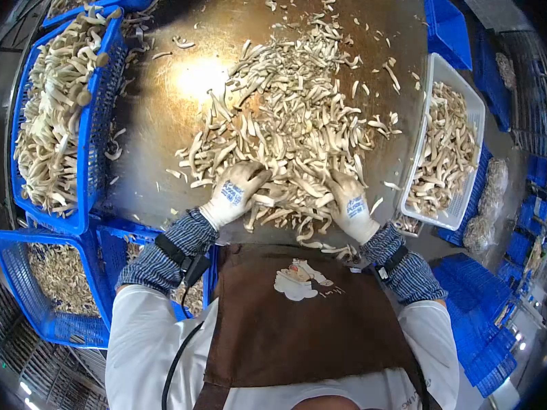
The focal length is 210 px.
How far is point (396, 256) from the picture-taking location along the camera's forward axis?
1.262 feet

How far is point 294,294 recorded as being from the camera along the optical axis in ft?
0.991

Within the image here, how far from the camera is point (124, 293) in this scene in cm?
25.8

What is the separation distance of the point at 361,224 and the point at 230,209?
28.2cm

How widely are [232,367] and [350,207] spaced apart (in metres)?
0.367

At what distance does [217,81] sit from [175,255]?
0.409 m

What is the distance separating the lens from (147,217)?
0.515m

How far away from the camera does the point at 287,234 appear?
22.47 inches

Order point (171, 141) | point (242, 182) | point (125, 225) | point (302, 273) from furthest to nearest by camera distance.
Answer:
point (125, 225), point (171, 141), point (242, 182), point (302, 273)

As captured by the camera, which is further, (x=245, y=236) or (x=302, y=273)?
(x=245, y=236)

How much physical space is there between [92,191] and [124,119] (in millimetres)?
213

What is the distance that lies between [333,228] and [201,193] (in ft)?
1.257

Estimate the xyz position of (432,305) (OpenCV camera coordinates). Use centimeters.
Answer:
(30.6, 19.0, 27.9)

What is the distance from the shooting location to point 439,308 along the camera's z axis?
26.6 cm

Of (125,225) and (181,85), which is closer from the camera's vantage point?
(181,85)

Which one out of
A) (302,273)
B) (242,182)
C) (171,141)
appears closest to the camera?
(302,273)

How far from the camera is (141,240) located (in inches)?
20.05

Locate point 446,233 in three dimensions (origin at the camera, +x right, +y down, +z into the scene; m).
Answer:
(1.619, 0.261, 1.444)

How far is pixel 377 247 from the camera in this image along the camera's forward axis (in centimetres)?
40.2

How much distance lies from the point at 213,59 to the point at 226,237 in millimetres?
485

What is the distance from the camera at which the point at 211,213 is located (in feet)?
1.388

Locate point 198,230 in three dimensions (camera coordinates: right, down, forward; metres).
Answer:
(-0.148, 0.050, 0.394)

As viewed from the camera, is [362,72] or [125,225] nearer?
[362,72]
